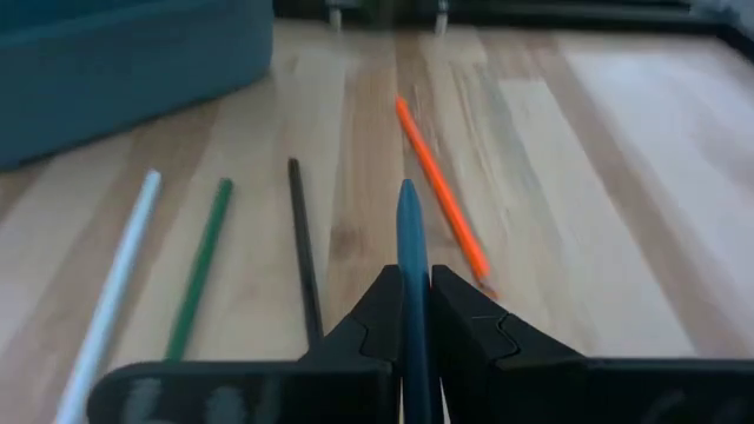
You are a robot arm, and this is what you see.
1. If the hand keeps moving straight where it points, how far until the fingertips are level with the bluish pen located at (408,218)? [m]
Along the tool axis, the bluish pen located at (408,218) sits beyond the tool tip by 0.015 meters.
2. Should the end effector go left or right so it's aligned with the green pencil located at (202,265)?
The green pencil located at (202,265) is positioned to the gripper's left.
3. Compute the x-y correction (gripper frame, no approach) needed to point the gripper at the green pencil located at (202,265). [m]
Aligning the claw with the green pencil located at (202,265) in the gripper's frame takes 0.100 meters left and 0.036 meters down.
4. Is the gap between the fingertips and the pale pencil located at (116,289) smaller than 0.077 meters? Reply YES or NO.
NO
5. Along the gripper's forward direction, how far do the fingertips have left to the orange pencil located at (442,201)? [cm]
Moving straight along its axis, the tool tip reaches the level of the orange pencil located at (442,201) after 12.3 centimeters.
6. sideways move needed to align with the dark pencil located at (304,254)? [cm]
The side offset from the fingertips to the dark pencil located at (304,254) works out to 4.9 centimeters left.
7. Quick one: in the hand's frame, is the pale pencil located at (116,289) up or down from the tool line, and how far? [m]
In the gripper's frame, the vertical correction needed to align with the pale pencil located at (116,289) is 0.041 meters down.
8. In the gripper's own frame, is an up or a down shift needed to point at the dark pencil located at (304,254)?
In gripper coordinates, the vertical direction toward the dark pencil located at (304,254) is down.
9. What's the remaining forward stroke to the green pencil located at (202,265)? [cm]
Measured along the approach axis, the fingertips are short of the green pencil located at (202,265) by 7.4 centimeters.
